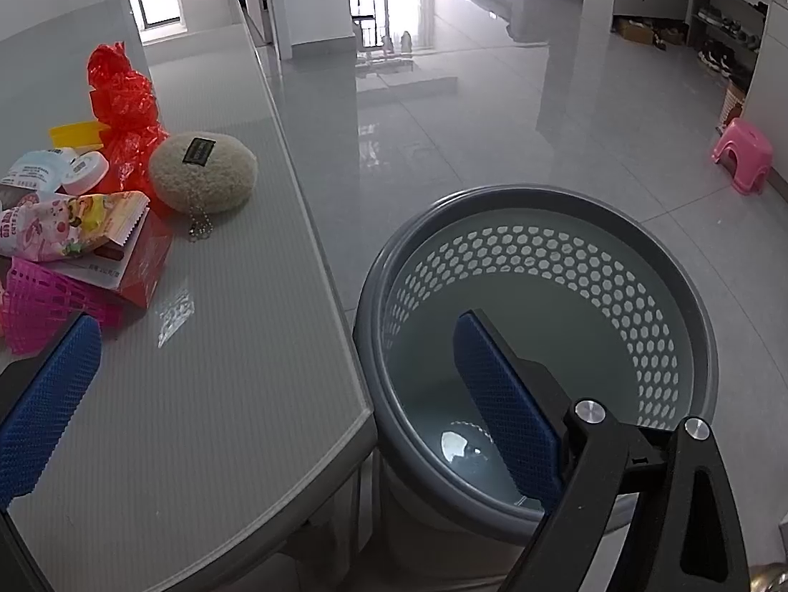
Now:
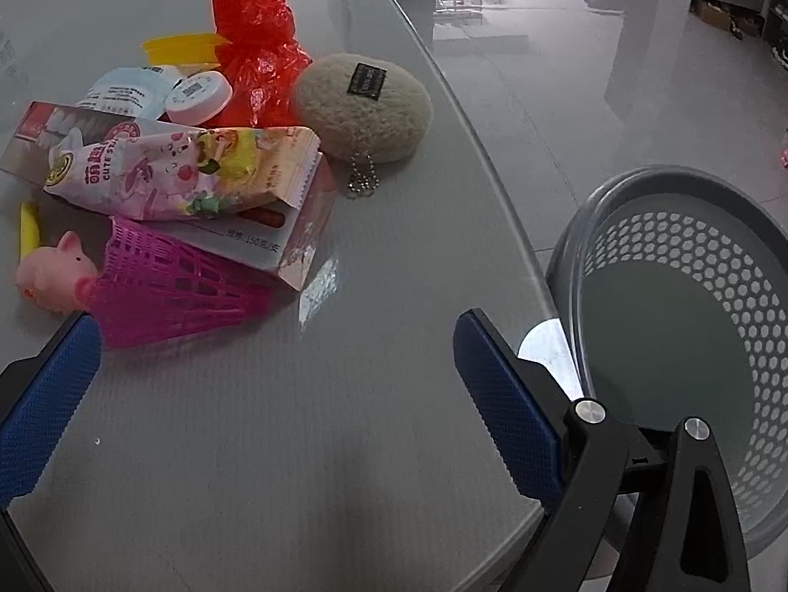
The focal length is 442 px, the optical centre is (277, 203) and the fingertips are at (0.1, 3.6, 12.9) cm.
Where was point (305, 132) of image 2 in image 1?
[137, 195]
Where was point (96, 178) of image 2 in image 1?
[7, 234]
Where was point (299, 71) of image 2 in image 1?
[156, 147]
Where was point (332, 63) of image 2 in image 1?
[175, 140]
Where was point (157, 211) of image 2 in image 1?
[45, 254]
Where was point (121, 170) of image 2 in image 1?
[22, 228]
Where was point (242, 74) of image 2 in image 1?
[115, 153]
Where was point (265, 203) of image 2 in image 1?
[103, 243]
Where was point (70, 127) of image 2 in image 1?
out of view
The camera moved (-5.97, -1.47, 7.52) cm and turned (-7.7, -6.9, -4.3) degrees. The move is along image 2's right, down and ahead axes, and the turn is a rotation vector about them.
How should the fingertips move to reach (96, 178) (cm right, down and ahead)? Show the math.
Match in image 1: (7, 234)
Lens distortion: too large to triangulate
Depth ≈ 17.6 cm
Right of the camera ≈ -7.6 cm
Down from the camera ≈ -1.1 cm
Offset = (right, down, depth) - fingertips = (-7.6, -1.1, 17.6) - (0.1, 3.6, 12.9) = (-7.7, -4.7, 4.7) cm
Would the fingertips close on that exact spot? no
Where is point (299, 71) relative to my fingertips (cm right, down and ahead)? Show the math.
Match in image 1: (156, 147)
Lens distortion: small
Corrected for the turn = (156, 147) rotated by (7.7, 6.9, 4.3) degrees = (216, 80)
Disparity in x = 216 - 299 = -83 px
Pixels from centre = 216 - 277 = -61 px
Depth = (focal length × move right - pixels from centre × move ahead) / disparity = (442 × (-5.97) - (-61) × 7.52) / (-83) = (-2638.74 - (-458.72)) / (-83) = -2180.02 / (-83) = 26.3 cm
Right of the camera ≈ 1.4 cm
Down from the camera ≈ -8.1 cm
Offset = (right, down, depth) - fingertips = (1.4, -8.1, 26.3) - (0.1, 3.6, 12.9) = (1.3, -11.7, 13.4) cm
Would the fingertips close on that exact spot? no
